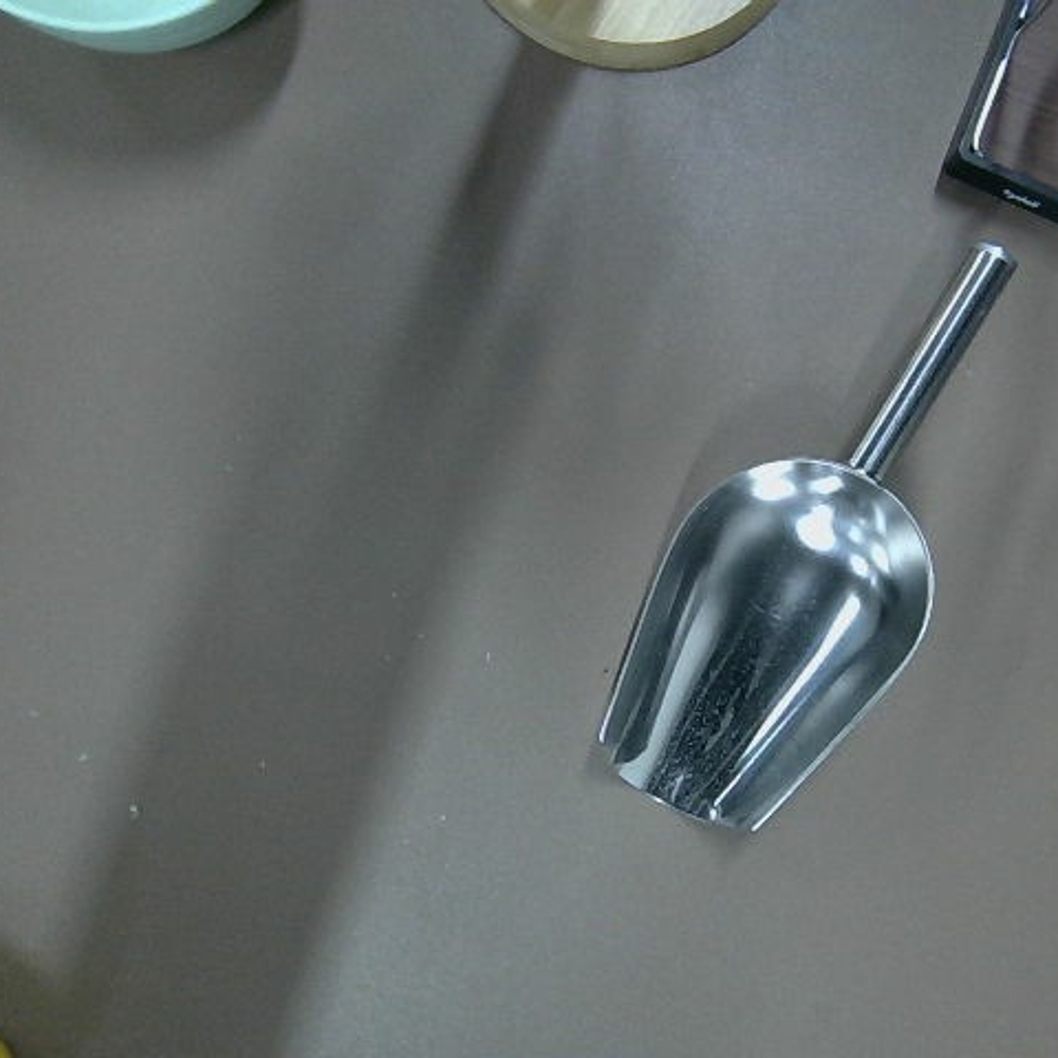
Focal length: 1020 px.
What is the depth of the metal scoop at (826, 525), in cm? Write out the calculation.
Physical size ≈ 8.3 cm
Opposite edges: (759, 465), (928, 617)
Size in pixels = √((928 − 759)² + (617 − 465)²) = 227 px
Depth = focal length × physical size / size in pixels = 1020 × 8.3 / 227 = 37.3 cm
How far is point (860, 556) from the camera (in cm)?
37.7
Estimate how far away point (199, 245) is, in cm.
38.8
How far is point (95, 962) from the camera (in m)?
0.38
